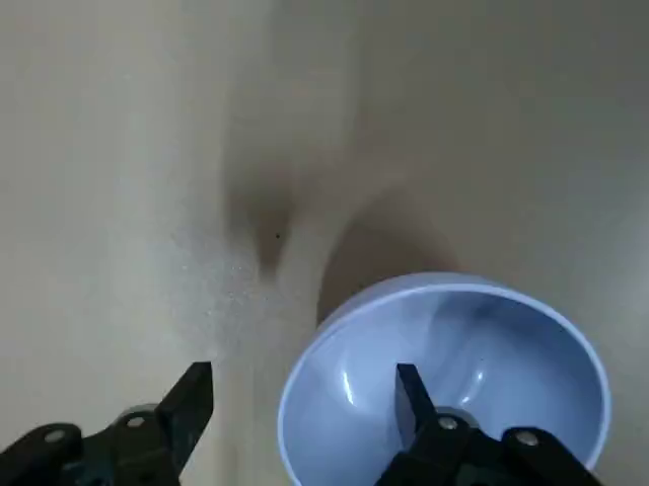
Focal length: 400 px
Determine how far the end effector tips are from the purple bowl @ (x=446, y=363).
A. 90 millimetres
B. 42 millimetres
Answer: A
